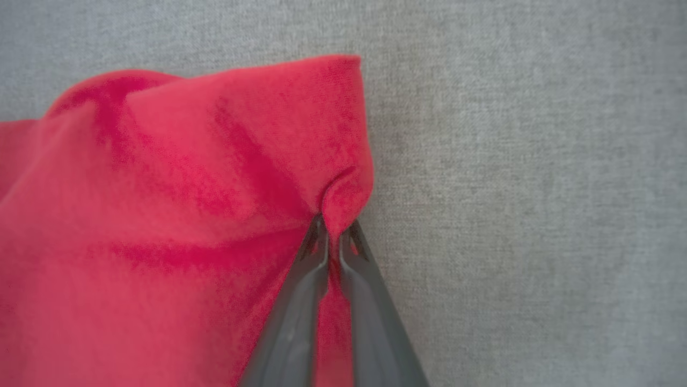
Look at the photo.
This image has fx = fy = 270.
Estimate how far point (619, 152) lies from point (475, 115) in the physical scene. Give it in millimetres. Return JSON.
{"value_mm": 47}
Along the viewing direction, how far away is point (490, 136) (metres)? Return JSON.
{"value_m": 0.09}
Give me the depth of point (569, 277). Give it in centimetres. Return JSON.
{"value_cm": 9}
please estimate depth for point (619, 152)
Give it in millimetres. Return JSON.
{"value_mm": 81}
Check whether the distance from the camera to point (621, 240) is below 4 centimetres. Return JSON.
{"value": false}
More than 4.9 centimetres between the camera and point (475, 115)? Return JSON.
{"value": true}
